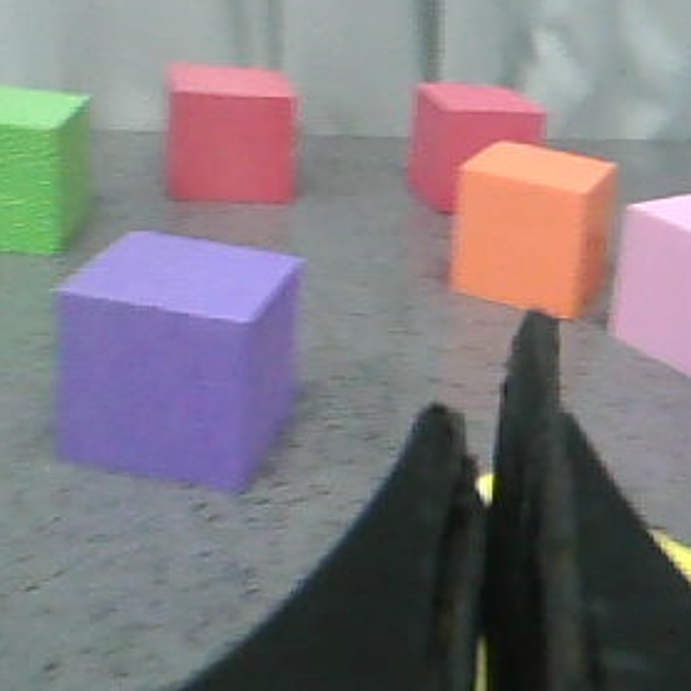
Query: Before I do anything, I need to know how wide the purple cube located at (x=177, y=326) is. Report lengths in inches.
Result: About 3.1 inches.
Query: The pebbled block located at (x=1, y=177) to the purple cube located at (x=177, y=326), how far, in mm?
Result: About 210 millimeters.
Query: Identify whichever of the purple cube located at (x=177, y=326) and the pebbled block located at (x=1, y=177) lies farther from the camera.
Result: The pebbled block.
